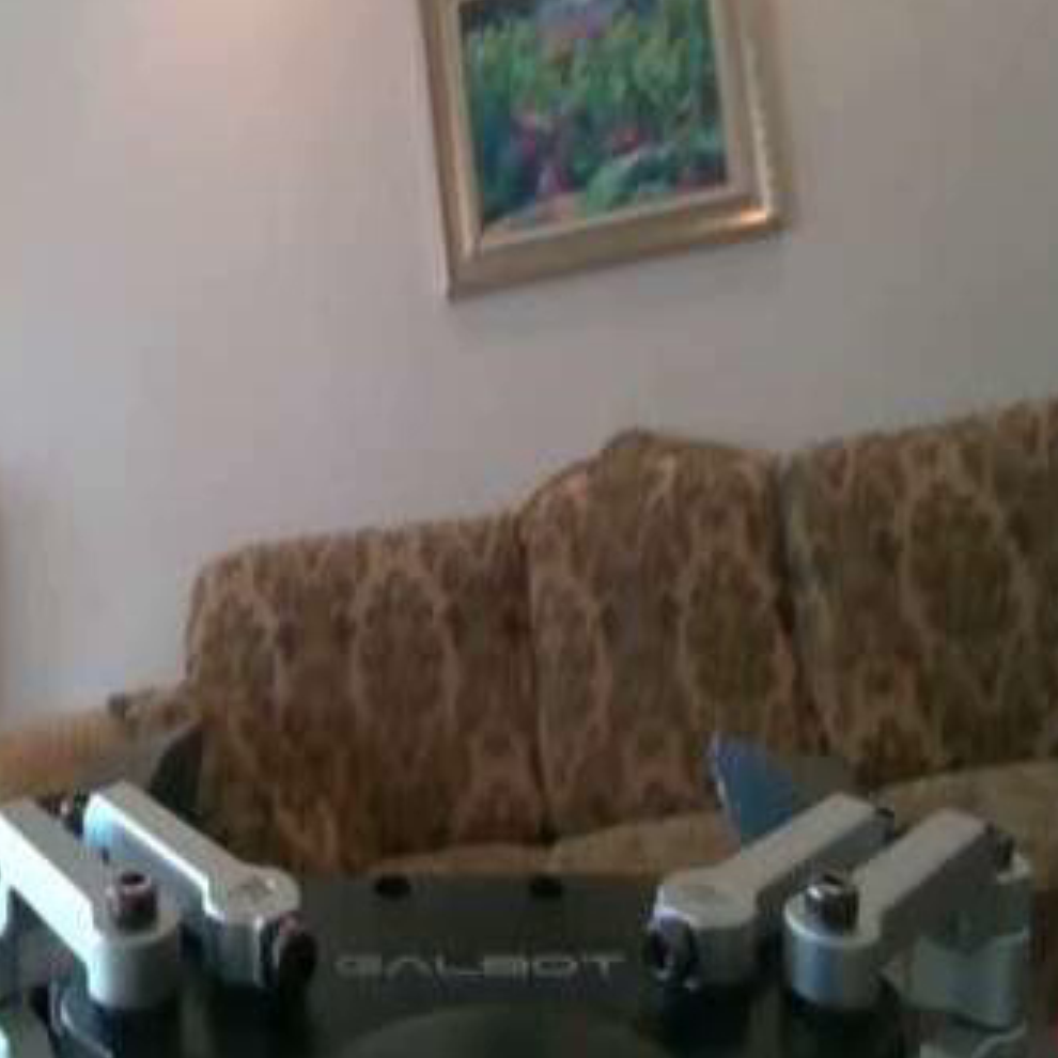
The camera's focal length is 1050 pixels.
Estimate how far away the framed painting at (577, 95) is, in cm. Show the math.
Actual size ≈ 77.9 cm
Opposite edges: (438, 123), (758, 59)
Size in pixels = √((758 - 438)² + (123 - 59)²) = 326 px
Distance = focal length · actual size / size in pixels = 1050 · 77.9 / 326 = 250.9 cm
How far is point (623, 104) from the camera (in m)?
2.55
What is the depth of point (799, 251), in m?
2.44
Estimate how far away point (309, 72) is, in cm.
268.5
